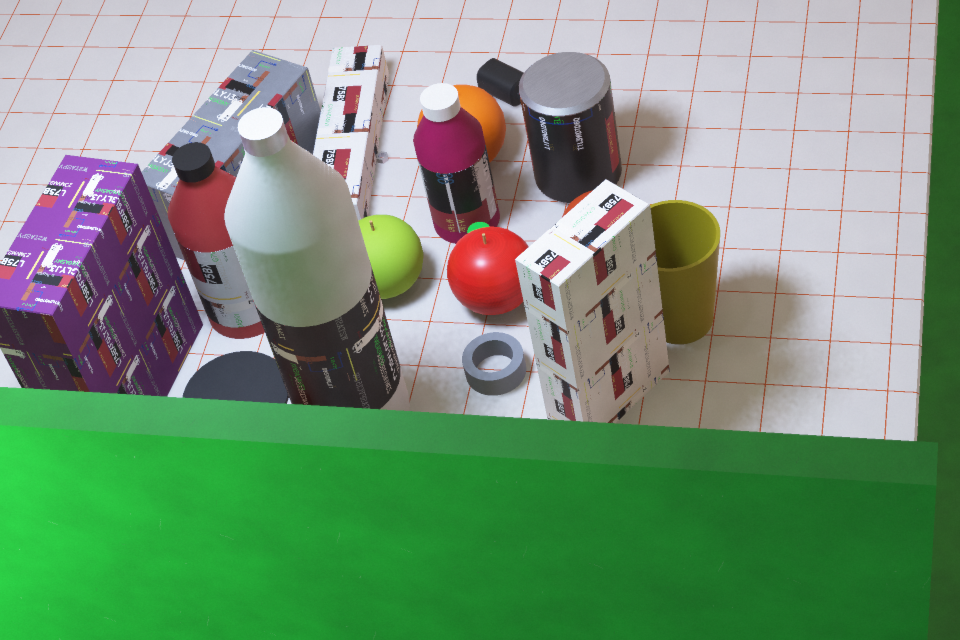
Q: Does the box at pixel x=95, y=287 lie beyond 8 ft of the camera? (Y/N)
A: N.
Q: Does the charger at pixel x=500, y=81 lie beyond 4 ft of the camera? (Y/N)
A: Y.
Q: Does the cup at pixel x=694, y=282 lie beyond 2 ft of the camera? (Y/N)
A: Y.
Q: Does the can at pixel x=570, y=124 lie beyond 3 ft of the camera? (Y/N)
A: Y.
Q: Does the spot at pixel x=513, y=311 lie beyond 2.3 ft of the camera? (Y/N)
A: Y.
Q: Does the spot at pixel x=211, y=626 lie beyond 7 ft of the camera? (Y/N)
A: N.
